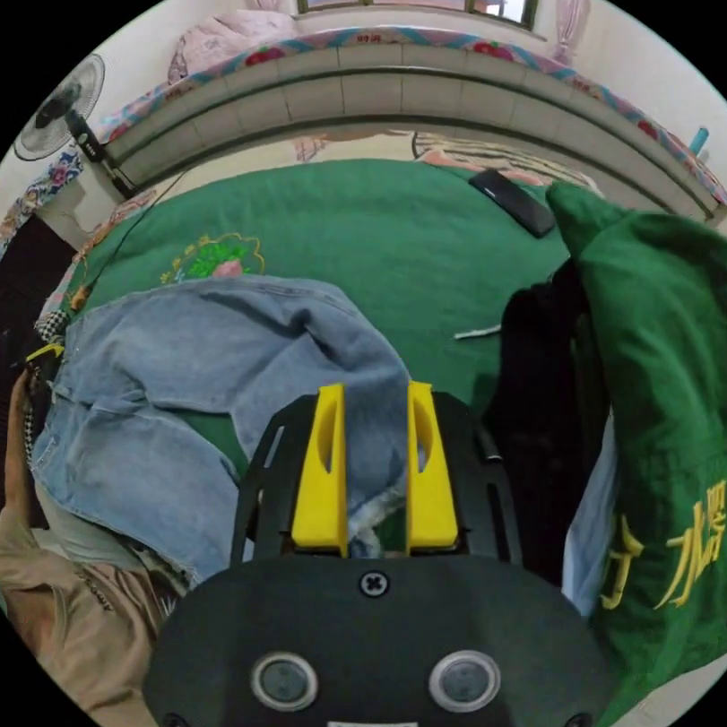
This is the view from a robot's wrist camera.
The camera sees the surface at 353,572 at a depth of 0.043 metres.
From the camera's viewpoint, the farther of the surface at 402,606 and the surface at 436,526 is the surface at 436,526.
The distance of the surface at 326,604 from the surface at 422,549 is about 0.030 metres.
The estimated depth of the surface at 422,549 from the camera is 0.054 metres.
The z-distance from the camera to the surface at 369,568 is 0.043 metres.
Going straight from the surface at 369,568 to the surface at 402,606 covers 0.011 metres.
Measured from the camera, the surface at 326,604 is 0.036 metres away.
